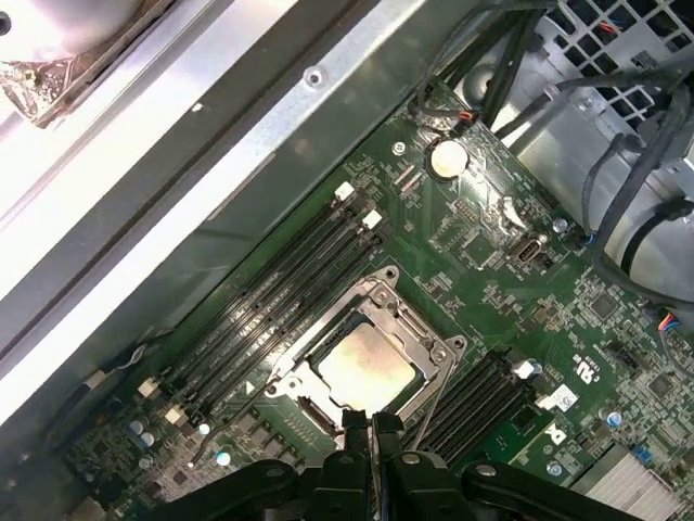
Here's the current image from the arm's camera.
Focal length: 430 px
Which is the far one, pixel 409,473 or pixel 384,141?

pixel 384,141

Which is the far one, pixel 693,161 or pixel 527,199?

pixel 527,199

Which is the far one, the cpu at pixel 365,368 or pixel 337,47?

the cpu at pixel 365,368

Which is the far one, pixel 36,83 or pixel 542,427?

pixel 36,83

how far pixel 527,199 from the cpu at pixel 365,368
Report lengths in m.

approximately 0.133 metres

